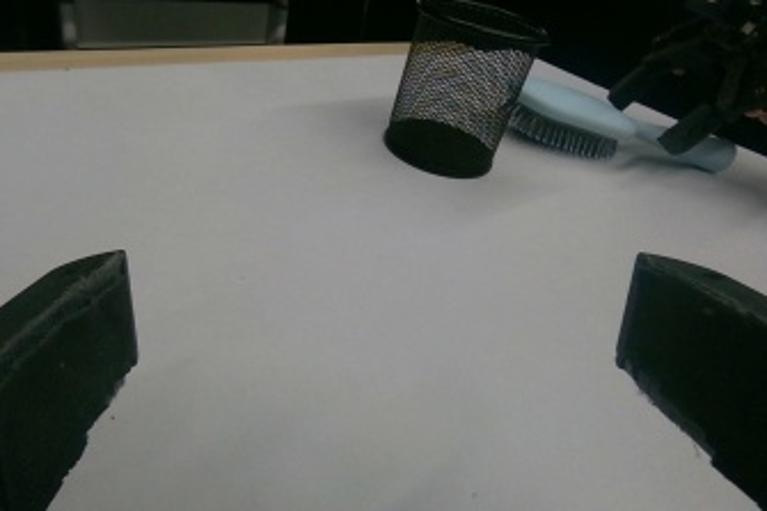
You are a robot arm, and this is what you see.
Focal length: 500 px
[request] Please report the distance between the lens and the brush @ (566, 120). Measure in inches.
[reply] Around 15.8in.
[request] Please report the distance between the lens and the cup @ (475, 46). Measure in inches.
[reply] Around 11.8in.
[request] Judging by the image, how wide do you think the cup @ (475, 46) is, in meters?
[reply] Around 0.074m.
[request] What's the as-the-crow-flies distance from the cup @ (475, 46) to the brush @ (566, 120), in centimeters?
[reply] Around 14.5cm.
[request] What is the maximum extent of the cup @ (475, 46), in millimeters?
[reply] Around 125mm.
